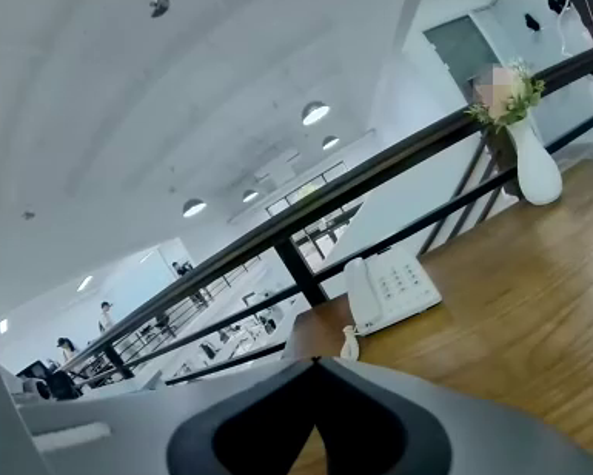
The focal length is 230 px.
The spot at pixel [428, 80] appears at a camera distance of 293.9 cm.
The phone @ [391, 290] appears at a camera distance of 52.1 cm.
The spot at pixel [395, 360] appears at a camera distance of 40.5 cm.
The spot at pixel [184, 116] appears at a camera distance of 405.3 cm.
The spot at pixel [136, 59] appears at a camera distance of 279.6 cm.
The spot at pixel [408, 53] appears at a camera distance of 283.2 cm.
